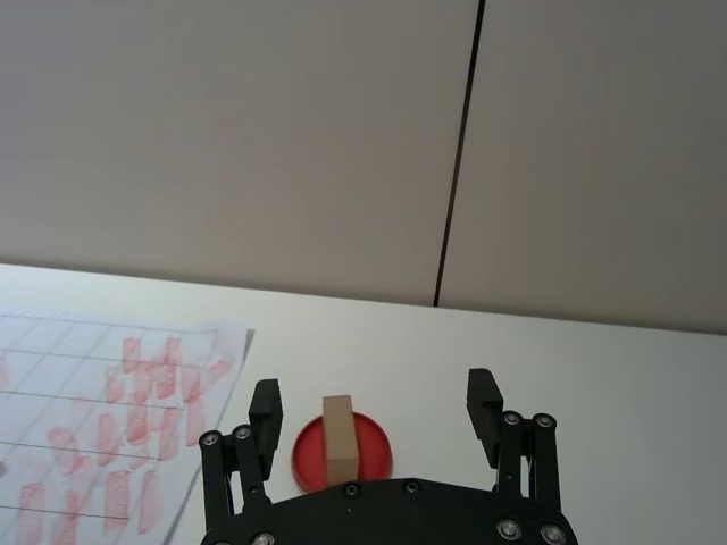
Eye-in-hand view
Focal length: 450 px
the spot at pixel (228, 68) or the spot at pixel (186, 501) farther away = spot at pixel (228, 68)
depth to the spot at pixel (535, 346) (inches) = 16
the spot at pixel (354, 43) → the spot at pixel (535, 346) length (inches) = 12
nearer the camera, the spot at pixel (143, 459) or the spot at pixel (443, 518) = spot at pixel (443, 518)
the spot at pixel (443, 518) → the spot at pixel (143, 459) length (inches) = 11
viewer distance to the spot at pixel (298, 365) (inches) = 15
